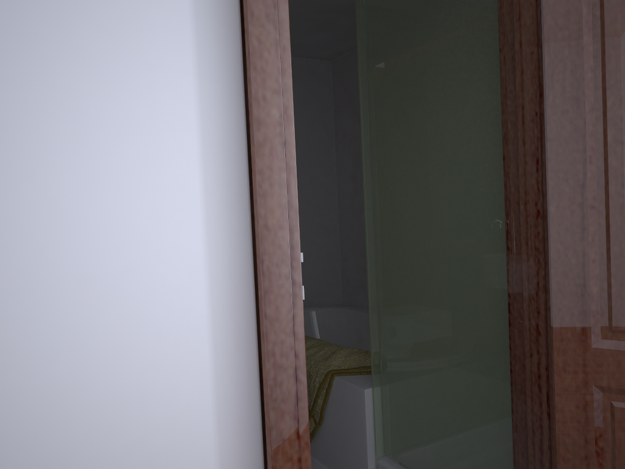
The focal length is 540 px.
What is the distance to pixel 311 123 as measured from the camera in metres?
4.07

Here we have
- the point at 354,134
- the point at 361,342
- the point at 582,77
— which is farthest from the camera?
the point at 354,134

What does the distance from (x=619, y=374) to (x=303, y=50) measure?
3174mm

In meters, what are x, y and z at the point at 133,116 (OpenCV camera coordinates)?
(-0.29, -0.19, 0.86)

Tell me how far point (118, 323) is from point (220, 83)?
1.43 feet

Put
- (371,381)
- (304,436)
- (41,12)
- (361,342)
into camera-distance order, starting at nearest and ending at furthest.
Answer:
(41,12)
(304,436)
(371,381)
(361,342)

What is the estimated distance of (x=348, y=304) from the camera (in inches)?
163

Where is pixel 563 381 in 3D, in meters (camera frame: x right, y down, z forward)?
(0.60, 0.35, 1.30)

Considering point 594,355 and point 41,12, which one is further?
point 594,355

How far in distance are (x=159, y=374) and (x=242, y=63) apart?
553 millimetres

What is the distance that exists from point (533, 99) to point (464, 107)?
0.38 meters

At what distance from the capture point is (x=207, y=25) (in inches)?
36.4

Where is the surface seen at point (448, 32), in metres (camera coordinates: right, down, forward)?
(0.44, -0.65, 1.74)

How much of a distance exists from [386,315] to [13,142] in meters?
1.59

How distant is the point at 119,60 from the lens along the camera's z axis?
85 centimetres

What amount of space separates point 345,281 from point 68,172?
343cm

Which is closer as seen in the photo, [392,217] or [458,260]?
[458,260]

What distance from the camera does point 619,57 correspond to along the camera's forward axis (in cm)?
120

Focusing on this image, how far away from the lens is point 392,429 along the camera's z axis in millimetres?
2133

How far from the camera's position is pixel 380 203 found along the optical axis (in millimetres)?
2109

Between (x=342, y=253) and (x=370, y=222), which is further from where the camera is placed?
(x=342, y=253)

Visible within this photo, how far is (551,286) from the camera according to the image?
1.33 metres

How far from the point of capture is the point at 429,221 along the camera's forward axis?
1872 millimetres
